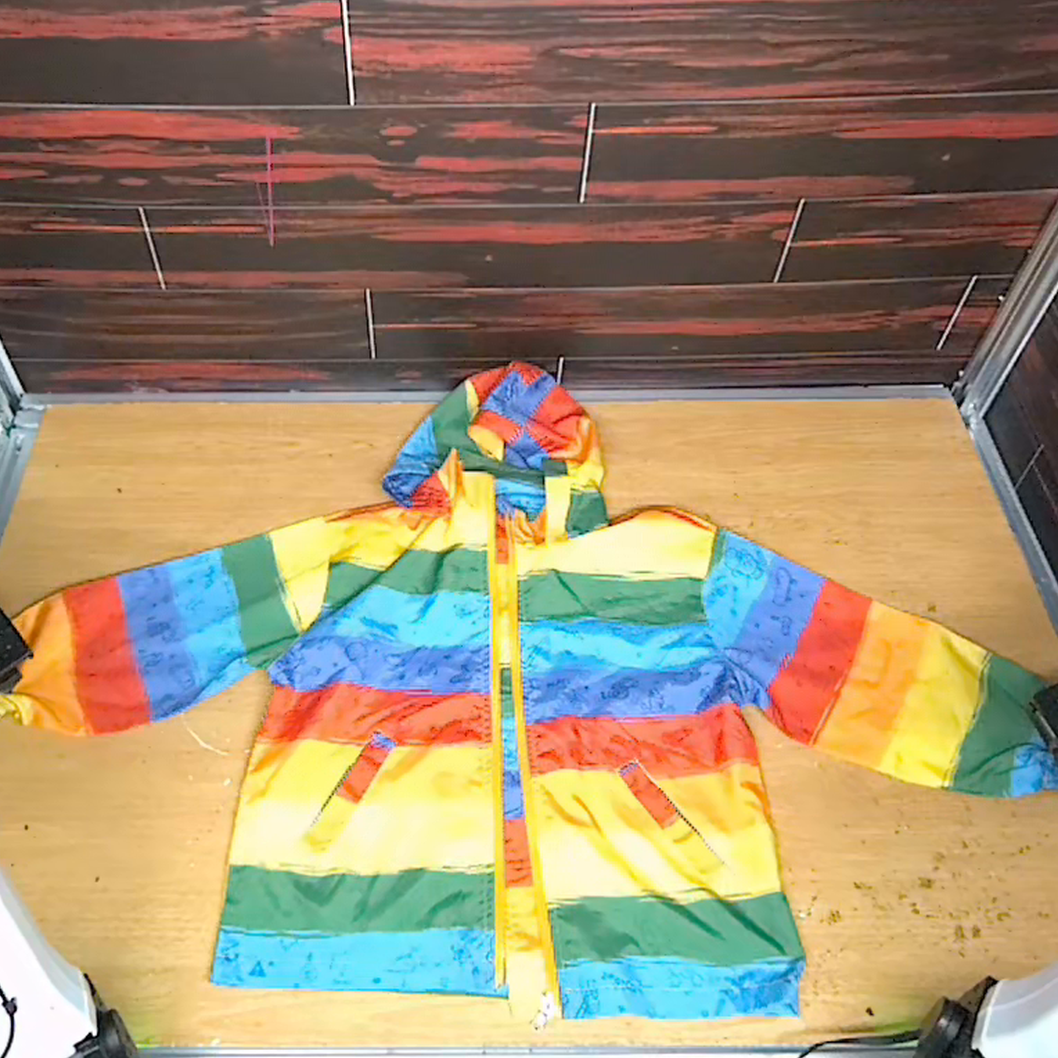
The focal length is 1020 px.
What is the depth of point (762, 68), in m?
0.926
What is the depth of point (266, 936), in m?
0.836
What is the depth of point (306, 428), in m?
1.203
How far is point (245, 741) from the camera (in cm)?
94.2
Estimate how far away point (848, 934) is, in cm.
84.2
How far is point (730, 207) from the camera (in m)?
1.037
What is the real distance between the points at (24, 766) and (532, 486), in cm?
57.4
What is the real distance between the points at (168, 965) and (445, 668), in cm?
35.1
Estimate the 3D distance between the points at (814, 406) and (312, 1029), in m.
0.873
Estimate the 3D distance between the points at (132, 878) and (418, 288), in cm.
66.1
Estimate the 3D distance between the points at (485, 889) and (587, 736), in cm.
17.0
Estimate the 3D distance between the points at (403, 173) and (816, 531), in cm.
57.8
